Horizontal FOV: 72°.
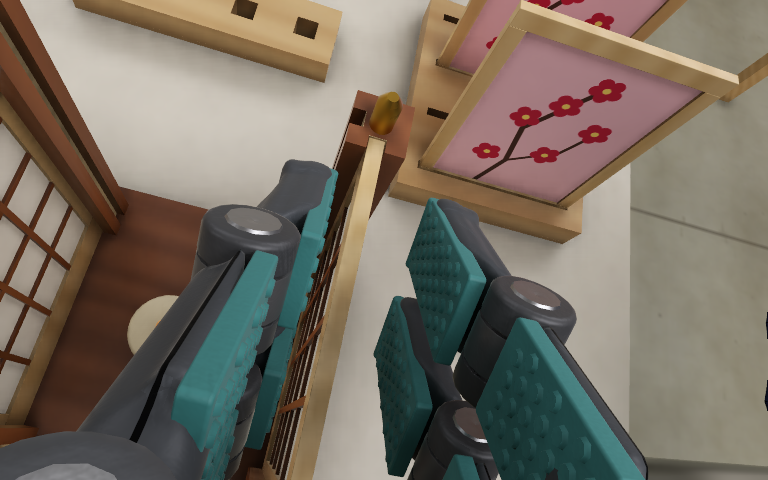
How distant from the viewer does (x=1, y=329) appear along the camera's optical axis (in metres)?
0.25

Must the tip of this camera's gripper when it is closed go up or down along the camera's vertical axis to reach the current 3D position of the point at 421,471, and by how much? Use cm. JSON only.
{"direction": "down", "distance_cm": 3.2}

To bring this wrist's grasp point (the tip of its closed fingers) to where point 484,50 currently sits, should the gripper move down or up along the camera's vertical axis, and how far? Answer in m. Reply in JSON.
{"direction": "up", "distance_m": 0.165}

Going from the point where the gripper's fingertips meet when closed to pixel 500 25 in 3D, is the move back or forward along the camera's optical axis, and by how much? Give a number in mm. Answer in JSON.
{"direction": "forward", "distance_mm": 266}

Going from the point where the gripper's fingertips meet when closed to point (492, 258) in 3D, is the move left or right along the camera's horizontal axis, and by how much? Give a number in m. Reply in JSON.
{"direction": "right", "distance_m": 0.028}

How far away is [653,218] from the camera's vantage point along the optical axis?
1.46 m

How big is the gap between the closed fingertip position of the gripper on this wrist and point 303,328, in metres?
0.17

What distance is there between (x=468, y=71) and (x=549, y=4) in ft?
0.31

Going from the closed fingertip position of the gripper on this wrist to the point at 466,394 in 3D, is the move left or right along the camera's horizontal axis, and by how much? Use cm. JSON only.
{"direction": "right", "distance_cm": 2.1}

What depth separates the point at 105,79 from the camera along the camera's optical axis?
40.1 centimetres

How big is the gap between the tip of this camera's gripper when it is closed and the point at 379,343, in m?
0.03

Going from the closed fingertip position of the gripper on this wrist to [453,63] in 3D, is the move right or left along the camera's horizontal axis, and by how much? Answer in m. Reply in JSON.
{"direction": "right", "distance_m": 0.064}

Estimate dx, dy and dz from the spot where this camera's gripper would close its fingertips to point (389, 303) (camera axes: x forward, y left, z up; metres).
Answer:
(0.269, -0.011, -0.033)

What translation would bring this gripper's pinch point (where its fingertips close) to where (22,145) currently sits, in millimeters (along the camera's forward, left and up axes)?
(94, 145, 54)

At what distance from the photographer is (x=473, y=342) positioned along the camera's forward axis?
96mm

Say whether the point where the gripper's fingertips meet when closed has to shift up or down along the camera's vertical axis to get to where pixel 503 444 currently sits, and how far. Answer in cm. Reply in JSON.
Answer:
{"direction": "down", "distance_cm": 1.7}

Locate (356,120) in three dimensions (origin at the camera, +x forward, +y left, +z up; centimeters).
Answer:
(19.7, 1.0, 4.4)

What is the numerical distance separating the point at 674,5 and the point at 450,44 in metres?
0.16

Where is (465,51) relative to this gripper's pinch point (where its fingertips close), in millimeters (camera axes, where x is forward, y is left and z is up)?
(298, -72, 166)
